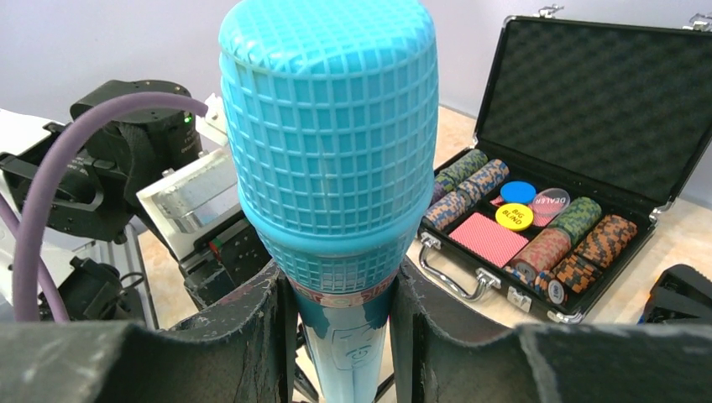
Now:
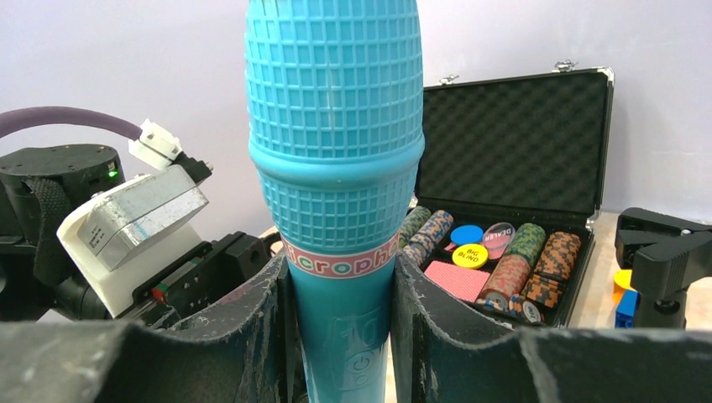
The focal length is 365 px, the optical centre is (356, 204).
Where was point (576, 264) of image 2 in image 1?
[621, 254]
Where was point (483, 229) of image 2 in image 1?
[536, 190]
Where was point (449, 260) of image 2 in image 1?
[492, 216]
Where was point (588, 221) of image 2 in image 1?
[655, 210]
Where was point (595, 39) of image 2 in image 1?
out of view
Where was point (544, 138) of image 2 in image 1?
[640, 107]
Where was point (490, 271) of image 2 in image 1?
[529, 238]
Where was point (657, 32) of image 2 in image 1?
out of view
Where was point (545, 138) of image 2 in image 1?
[641, 108]
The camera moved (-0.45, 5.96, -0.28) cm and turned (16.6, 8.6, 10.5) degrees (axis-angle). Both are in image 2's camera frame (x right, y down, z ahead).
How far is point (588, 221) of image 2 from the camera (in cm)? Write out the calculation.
Same point in image 1: (655, 210)
Lens distortion: small
Corrected for the turn = (655, 210) rotated by (-16.6, -8.6, -10.5) degrees = (585, 266)
Parallax in y = 266 - 221 = 45 px
Pixels from centre = 266 - 204 = 62 px
Depth = (focal length * move down - pixels from centre * move ahead) / parallax = (365 * 5.96 - 62 * (-0.28)) / 45 = (2175.4 - (-17.36)) / 45 = 2192.76 / 45 = 48.7 cm
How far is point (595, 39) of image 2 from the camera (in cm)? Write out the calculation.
Same point in image 1: out of view, so can't triangulate
Depth ≈ 49.4 cm
